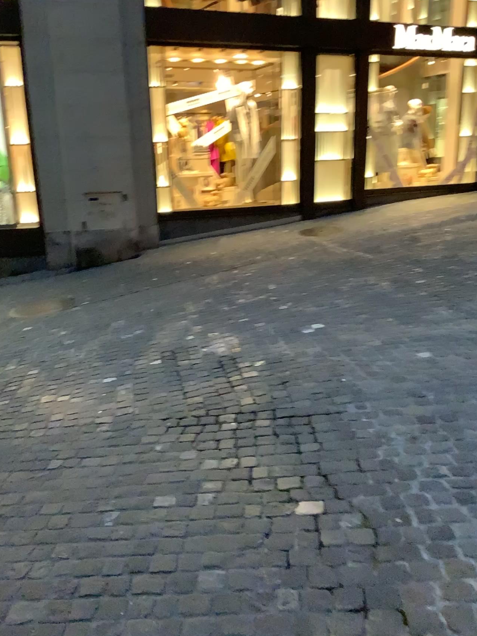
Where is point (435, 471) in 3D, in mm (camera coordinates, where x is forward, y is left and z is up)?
(2490, -826, -647)

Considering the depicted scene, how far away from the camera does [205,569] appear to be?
2.03 meters

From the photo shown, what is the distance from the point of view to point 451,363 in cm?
366

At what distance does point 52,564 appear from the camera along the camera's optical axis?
7.08 feet

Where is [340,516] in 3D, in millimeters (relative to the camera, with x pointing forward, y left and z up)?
(2260, -387, -756)

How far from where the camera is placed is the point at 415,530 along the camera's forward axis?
2.12 meters

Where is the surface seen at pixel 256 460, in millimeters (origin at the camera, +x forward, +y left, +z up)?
(2779, -84, -669)

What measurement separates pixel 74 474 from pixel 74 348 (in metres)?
2.16

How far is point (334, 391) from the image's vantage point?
3.46 m

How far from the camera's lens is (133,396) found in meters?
3.76

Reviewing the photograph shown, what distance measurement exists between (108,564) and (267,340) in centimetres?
259

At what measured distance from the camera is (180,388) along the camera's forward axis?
12.5 ft

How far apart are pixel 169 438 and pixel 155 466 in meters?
0.30

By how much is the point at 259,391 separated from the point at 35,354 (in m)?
2.17

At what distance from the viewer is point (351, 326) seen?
4.55 meters

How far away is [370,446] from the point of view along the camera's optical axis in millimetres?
2773

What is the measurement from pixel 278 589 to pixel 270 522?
382 mm

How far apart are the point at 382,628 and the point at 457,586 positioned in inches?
11.7
